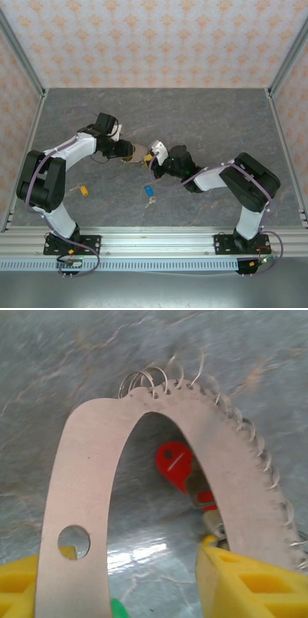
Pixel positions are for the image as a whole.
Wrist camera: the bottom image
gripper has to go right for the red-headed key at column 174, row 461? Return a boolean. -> True
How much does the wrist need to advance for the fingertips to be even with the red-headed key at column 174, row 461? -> Approximately 63 millimeters.
